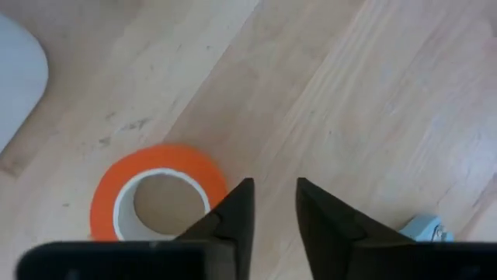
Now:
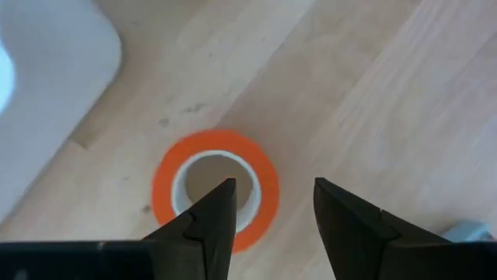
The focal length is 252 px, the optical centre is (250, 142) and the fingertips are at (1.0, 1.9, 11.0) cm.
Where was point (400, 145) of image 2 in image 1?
[354, 146]
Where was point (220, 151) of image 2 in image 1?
[165, 169]
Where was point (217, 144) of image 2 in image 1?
[162, 161]
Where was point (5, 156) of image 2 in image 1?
out of view
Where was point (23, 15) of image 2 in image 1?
out of view
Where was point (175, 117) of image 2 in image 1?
[117, 135]
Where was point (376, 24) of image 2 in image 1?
[321, 26]
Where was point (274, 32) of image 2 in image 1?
[217, 39]
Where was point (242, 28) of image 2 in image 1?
[184, 36]
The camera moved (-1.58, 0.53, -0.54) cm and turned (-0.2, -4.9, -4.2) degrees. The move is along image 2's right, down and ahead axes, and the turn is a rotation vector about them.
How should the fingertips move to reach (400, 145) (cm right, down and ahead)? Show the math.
Match in image 1: (354, 146)
Lens distortion: small, but the shift is too small to rely on once the turn is undone
Estimated depth ≈ 15.1 cm
Right of the camera = (x − centre x) × depth ÷ focal length = (400 − 250) × 15.1 ÷ 252 = 9.0 cm
Down from the camera = (y − centre y) × depth ÷ focal length = (145 − 142) × 15.1 ÷ 252 = 0.2 cm
Offset = (right, down, depth) − fingertips = (9.0, 0.2, 15.1) − (1.0, 1.9, 11.0) = (8.0, -1.7, 4.1) cm
Would the fingertips close on that exact spot? no
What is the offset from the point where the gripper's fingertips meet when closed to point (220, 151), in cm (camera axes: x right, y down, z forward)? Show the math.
Match in image 1: (165, 169)
Lens distortion: small
Without the rotation = (165, 169) rotated by (0.2, 4.9, 4.2) degrees = (187, 162)
Shift in x = 187 − 220 = -33 px
Pixels from centre = 187 − 250 = -63 px
Depth = (focal length × move right − pixels from centre × move ahead) ÷ shift = (252 × (-1.58) − (-63) × (-0.54)) ÷ (-33) = (-398.16 − 34.02) ÷ (-33) = -432.18 ÷ (-33) = 13.1 cm
Right of the camera = (x − centre x) × depth ÷ focal length = (220 − 250) × 13.1 ÷ 252 = -1.6 cm
Down from the camera = (y − centre y) × depth ÷ focal length = (151 − 142) × 13.1 ÷ 252 = 0.5 cm
Offset = (right, down, depth) − fingertips = (-1.6, 0.5, 13.1) − (1.0, 1.9, 11.0) = (-2.6, -1.4, 2.1) cm
Would the fingertips close on that exact spot? no
